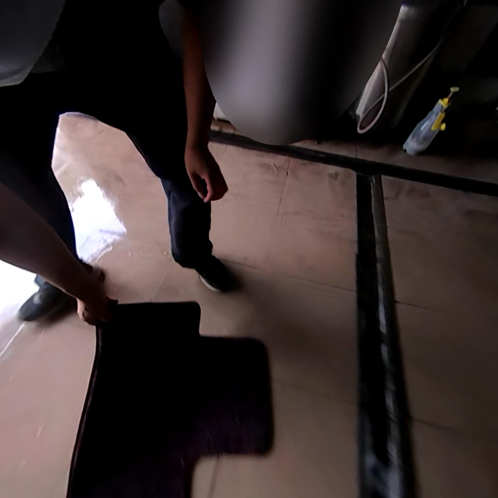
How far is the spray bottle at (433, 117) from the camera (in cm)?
122.6
